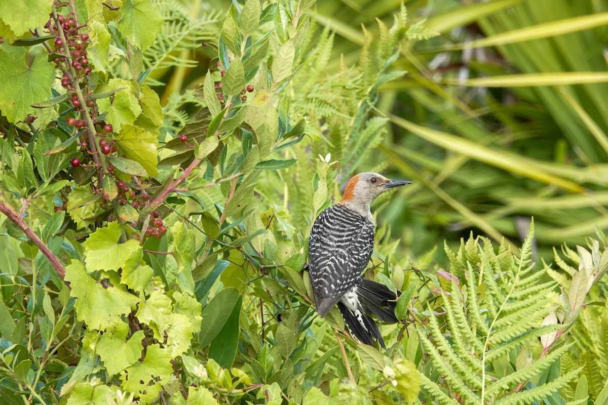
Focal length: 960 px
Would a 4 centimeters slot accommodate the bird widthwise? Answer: No
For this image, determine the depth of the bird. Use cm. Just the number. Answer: 129.8
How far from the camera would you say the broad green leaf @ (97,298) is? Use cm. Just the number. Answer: 90.9
